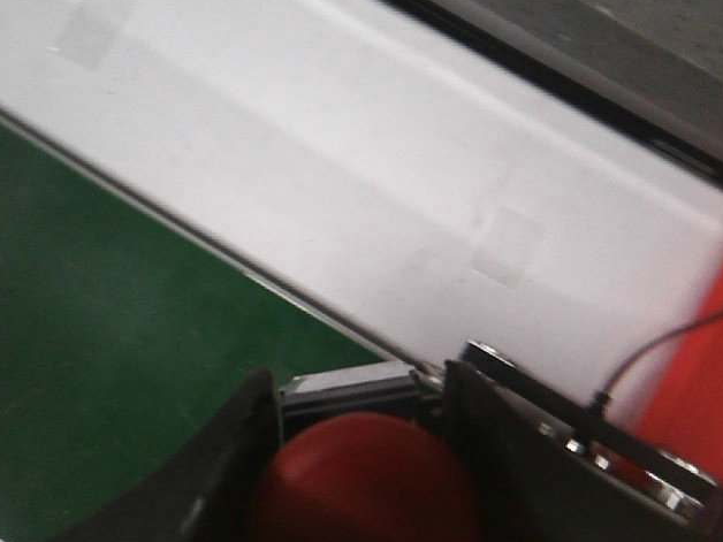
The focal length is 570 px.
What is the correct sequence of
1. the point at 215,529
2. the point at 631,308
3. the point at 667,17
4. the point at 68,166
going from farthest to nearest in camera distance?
the point at 631,308, the point at 68,166, the point at 667,17, the point at 215,529

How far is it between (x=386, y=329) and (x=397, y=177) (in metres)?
0.086

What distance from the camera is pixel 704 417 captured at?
304 mm

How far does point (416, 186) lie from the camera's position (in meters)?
0.321

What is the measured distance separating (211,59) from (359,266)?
148 millimetres

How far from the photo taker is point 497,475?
7.9 cm

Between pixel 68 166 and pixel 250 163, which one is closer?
pixel 68 166

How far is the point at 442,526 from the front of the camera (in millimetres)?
81

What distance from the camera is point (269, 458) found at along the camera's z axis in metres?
0.098

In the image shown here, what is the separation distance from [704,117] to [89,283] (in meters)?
0.285

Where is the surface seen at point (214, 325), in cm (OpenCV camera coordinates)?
(-6.4, 2.4, 24.7)

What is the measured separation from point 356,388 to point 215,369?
158 millimetres

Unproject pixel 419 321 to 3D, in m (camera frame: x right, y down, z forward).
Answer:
(0.032, 0.028, 0.314)

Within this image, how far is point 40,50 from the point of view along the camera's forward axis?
1.062 feet

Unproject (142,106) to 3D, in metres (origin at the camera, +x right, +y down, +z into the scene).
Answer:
(-0.125, -0.094, 0.322)

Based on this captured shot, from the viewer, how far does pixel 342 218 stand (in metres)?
0.319

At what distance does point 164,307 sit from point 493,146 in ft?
0.651

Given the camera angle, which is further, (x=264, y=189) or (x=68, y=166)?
(x=264, y=189)

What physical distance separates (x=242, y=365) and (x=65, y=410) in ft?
0.256

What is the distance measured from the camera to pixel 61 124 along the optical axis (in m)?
0.321

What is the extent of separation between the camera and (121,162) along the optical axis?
32.0cm

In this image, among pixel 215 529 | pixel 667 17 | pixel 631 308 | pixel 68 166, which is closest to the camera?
pixel 215 529

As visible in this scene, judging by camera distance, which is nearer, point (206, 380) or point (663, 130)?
point (206, 380)
